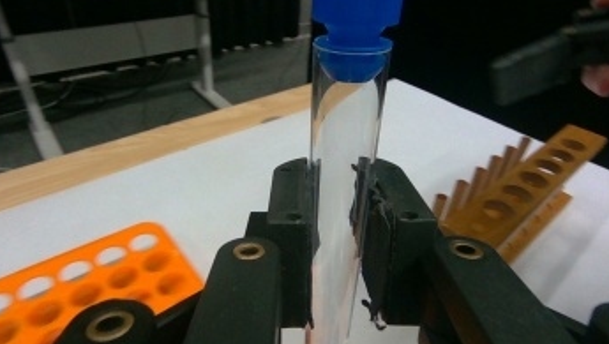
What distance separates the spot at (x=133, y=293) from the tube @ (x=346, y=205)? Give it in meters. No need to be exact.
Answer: It's about 0.20 m.
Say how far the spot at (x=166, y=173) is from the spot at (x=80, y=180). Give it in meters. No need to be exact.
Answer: Around 0.10 m, point to point.
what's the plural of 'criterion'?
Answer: Criteria
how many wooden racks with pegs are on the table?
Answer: There is one wooden rack with pegs.
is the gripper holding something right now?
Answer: Yes, a clear tube.
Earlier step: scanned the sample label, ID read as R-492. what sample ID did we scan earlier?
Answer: R-492
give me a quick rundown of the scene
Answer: A black two-jaw gripper is holding a clear tube with a blue stopper upright over a white tabletop. An orange rack with round holes sits at left and a wooden rack with pegs at right. Behind the table there's a dark floor, some light-coloured metal legs and black curtain.
